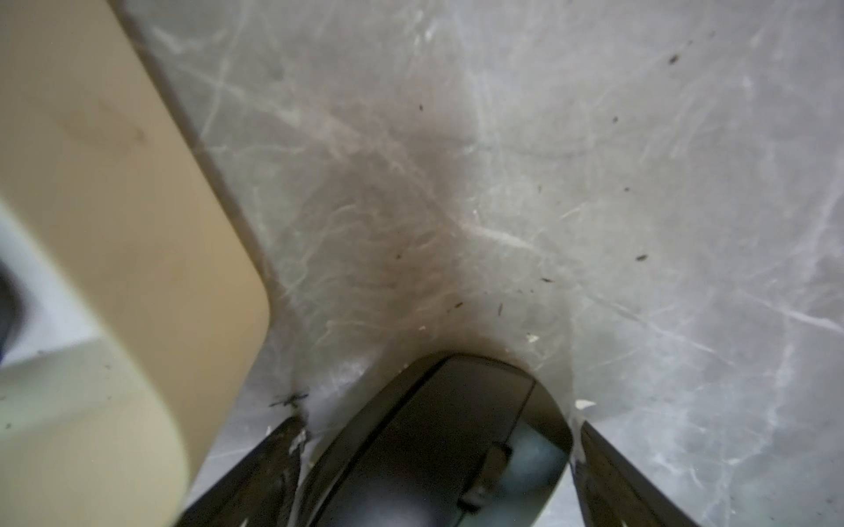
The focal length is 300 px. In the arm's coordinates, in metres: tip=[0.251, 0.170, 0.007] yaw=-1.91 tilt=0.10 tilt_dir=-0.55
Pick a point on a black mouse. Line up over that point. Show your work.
Black mouse: pixel (452, 453)
Where the gripper would land: (426, 419)
Gap right in the picture ≈ 0.006 m
Gap up in the picture ≈ 0.014 m, ignoring height (the point only appears below the landing spot because of the viewpoint)
Picture right, in the arm's axes = (cos(yaw), sin(yaw)) = (cos(-1.91), sin(-1.91)) = (-0.333, -0.943)
Picture up, in the arm's axes = (-sin(yaw), cos(yaw)) = (0.943, -0.333)
Move = gap right × picture right + gap up × picture up = 0.006 × (-0.333, -0.943) + 0.014 × (0.943, -0.333) = (0.011, -0.010) m
Goal = tip + move = (0.251, 0.170) + (0.011, -0.010) = (0.262, 0.160) m
Length of the move = √(0.011² + (-0.010)²) = 0.015 m
Already lined up (within 0.02 m)? 0.015 < 0.02, so yes
